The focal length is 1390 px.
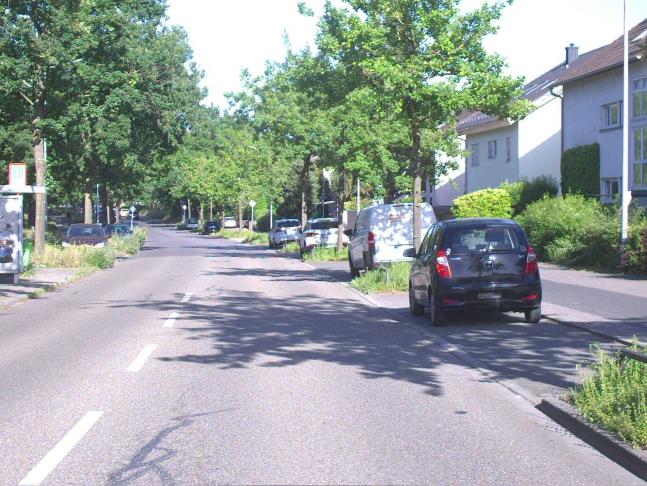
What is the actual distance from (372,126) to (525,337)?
31413mm

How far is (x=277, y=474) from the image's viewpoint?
838 cm

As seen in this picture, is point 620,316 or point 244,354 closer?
point 244,354

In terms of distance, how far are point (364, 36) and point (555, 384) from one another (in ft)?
55.0

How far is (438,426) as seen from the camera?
34.0ft

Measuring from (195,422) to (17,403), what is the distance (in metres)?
1.89

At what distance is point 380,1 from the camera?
30602mm

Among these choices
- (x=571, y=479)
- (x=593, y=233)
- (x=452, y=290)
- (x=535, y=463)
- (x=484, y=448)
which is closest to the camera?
(x=571, y=479)

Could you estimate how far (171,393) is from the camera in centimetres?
1214

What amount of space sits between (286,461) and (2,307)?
1732 cm

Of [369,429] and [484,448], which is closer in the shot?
[484,448]

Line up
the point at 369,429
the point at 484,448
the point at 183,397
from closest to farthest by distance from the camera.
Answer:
the point at 484,448 < the point at 369,429 < the point at 183,397

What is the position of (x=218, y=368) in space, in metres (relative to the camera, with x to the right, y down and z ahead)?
(-1.07, 1.28, 14.16)

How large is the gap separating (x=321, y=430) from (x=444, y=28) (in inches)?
824

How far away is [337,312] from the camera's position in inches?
910

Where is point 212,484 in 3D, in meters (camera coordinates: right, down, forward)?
(-0.65, 1.40, 8.06)

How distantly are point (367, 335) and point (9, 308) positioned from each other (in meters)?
9.44

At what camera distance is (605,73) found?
175 feet

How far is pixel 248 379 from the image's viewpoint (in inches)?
525

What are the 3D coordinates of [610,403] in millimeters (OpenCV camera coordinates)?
(2022, 1125, 9802)

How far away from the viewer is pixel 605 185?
178 ft

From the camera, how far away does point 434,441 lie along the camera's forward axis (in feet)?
31.5

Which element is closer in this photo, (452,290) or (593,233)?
(452,290)
